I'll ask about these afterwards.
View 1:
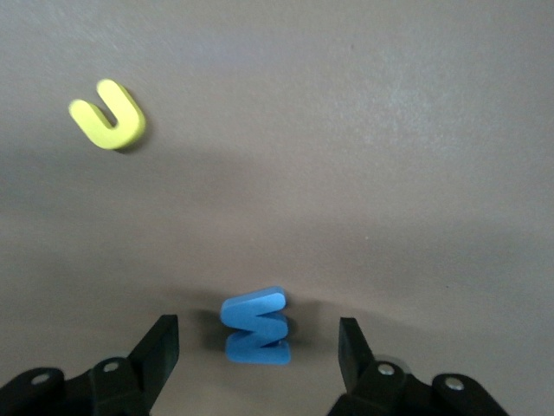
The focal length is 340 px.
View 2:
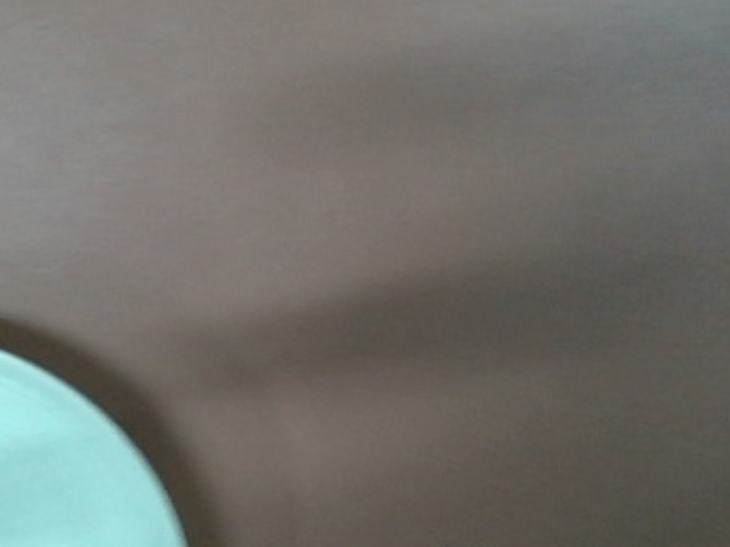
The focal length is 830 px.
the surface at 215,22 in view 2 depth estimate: 279 mm.
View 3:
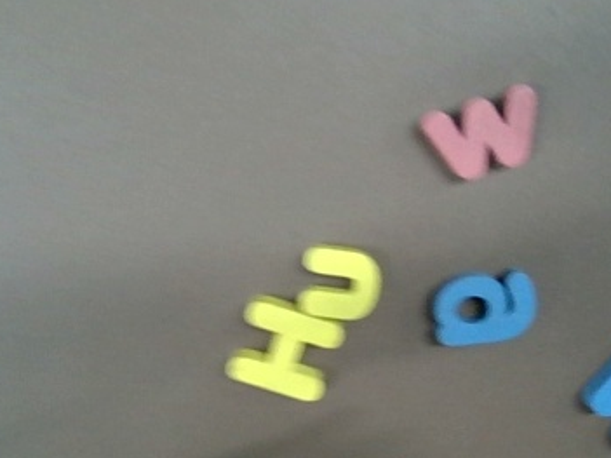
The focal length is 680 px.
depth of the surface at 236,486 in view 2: 308 mm.
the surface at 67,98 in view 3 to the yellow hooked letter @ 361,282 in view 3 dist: 112 mm.
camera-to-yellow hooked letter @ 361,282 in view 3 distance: 222 mm.
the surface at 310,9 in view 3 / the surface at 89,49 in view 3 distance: 71 mm.
